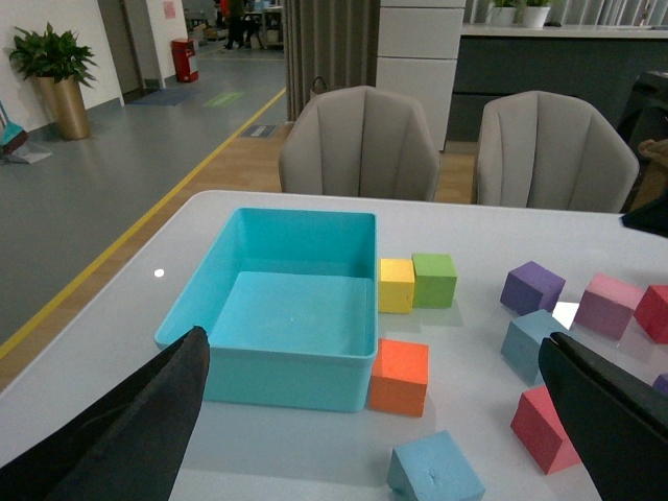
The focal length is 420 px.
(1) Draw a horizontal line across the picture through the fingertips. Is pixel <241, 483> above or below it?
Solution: below
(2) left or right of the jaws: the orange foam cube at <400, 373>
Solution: right
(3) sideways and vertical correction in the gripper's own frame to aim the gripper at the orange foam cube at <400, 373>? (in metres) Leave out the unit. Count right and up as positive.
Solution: (0.064, -0.267)
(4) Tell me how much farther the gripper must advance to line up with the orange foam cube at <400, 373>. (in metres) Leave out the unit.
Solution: 0.251
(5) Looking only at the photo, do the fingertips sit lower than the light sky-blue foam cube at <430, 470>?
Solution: no
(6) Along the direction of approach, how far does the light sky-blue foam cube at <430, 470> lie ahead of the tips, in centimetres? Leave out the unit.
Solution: 14.2
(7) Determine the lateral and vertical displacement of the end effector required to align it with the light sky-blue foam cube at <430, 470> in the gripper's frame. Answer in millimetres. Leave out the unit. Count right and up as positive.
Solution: (76, -274)
